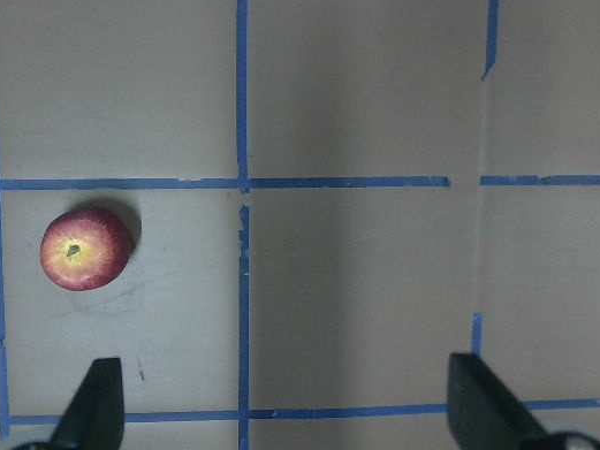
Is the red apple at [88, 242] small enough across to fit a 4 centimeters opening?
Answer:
No.
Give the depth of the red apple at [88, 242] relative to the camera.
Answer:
45.8 centimeters.
